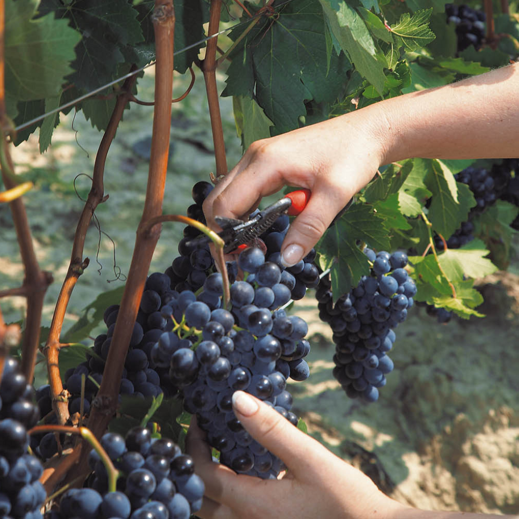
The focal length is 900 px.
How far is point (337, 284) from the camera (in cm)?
104.1
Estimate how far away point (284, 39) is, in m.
0.958
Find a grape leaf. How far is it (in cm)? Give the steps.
Location: (347, 248)
Endpoints: (333, 297), (369, 205)
Size in pixels = √((369 - 333)² + (297 - 205)²) = 99 px
Actual size ≈ 11.4 cm
Distance = focal length · actual size / size in pixels = 900 · 11.4 / 99 = 103.6 cm
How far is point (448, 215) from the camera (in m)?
1.328
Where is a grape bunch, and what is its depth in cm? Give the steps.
Location: (238, 358)
Endpoints: (231, 467), (248, 247)
Size in pixels = √((248 - 231)² + (467 - 247)²) = 221 px
Actual size ≈ 18.4 cm
Distance = focal length · actual size / size in pixels = 900 · 18.4 / 221 = 74.9 cm
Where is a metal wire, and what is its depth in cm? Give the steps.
Location: (122, 79)
Endpoints: (14, 128), (290, 0)
Size in pixels = √((290 - 14)² + (128 - 0)²) = 304 px
Actual size ≈ 26.6 cm
Distance = focal length · actual size / size in pixels = 900 · 26.6 / 304 = 78.8 cm
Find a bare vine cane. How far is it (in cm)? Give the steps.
Location: (77, 254)
Endpoints: (59, 422), (129, 77)
Size in pixels = √((129 - 59)² + (422 - 77)²) = 352 px
Actual size ≈ 33.9 cm
Distance = focal length · actual size / size in pixels = 900 · 33.9 / 352 = 86.7 cm
